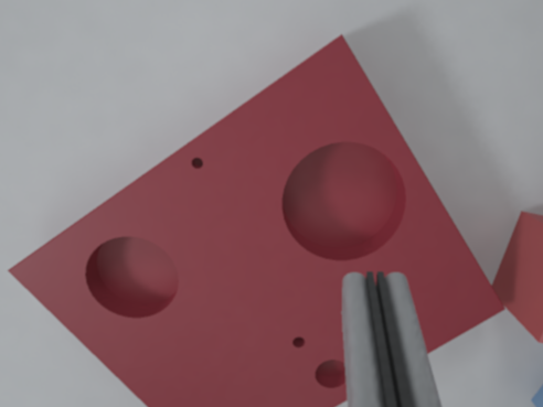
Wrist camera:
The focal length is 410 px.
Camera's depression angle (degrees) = 72
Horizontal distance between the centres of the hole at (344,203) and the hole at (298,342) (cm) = 7
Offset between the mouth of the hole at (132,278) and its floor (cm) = 1
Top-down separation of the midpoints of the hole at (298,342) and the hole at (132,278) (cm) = 8
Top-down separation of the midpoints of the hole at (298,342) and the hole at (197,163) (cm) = 9
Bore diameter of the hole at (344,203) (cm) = 5
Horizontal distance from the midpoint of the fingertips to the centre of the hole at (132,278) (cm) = 9
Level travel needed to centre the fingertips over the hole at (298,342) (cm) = 7
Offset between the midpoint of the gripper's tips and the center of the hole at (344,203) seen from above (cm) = 1
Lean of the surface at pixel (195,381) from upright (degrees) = 90
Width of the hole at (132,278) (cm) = 4
